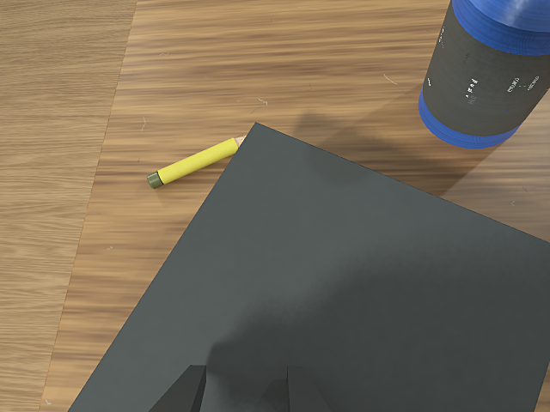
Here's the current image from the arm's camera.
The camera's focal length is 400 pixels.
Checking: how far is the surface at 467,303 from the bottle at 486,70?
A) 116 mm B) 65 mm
A
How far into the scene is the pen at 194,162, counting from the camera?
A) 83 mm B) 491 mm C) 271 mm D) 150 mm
C
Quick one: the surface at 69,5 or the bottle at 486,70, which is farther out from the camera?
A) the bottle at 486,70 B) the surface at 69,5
B
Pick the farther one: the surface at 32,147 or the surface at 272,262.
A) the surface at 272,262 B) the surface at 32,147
B
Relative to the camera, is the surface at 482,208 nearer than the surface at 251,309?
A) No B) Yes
A
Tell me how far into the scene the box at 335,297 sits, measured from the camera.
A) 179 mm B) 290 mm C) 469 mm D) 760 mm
A
